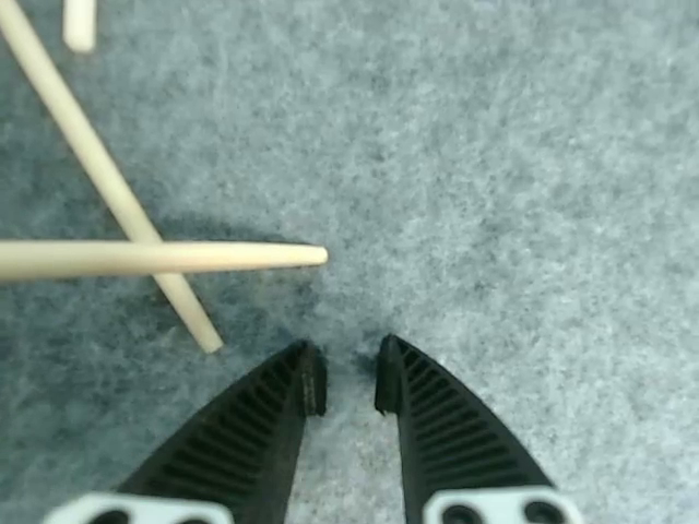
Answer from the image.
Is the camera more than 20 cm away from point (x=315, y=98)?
No.
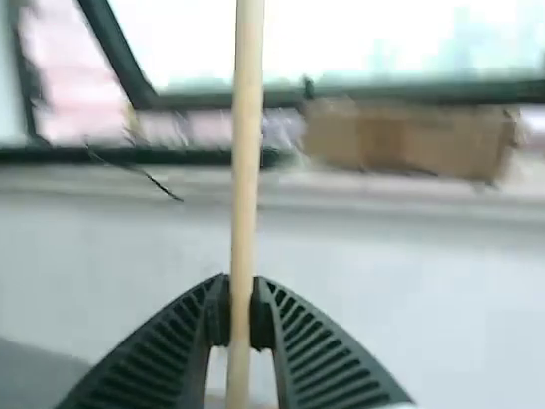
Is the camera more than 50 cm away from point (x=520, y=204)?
No.
